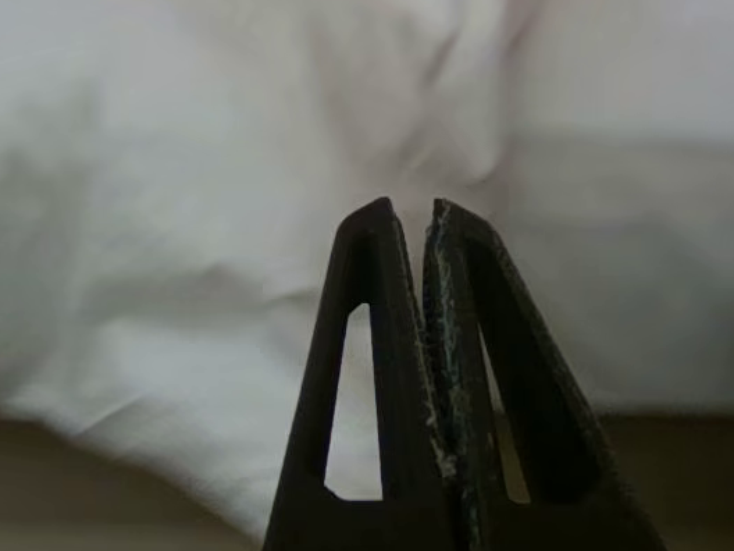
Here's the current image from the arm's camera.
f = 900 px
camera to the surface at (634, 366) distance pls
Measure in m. about 0.624 meters
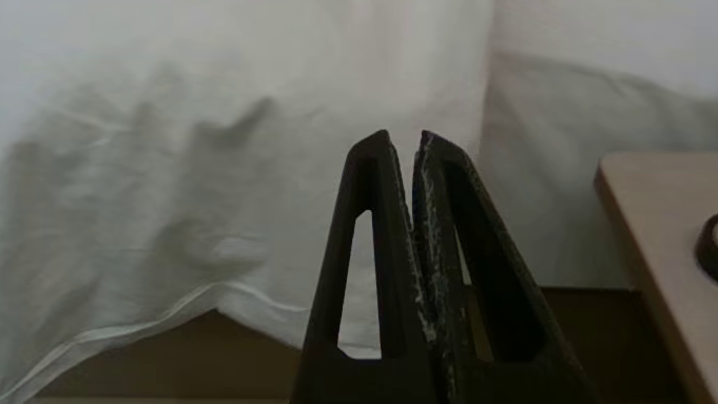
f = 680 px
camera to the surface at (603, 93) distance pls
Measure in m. about 0.507 meters
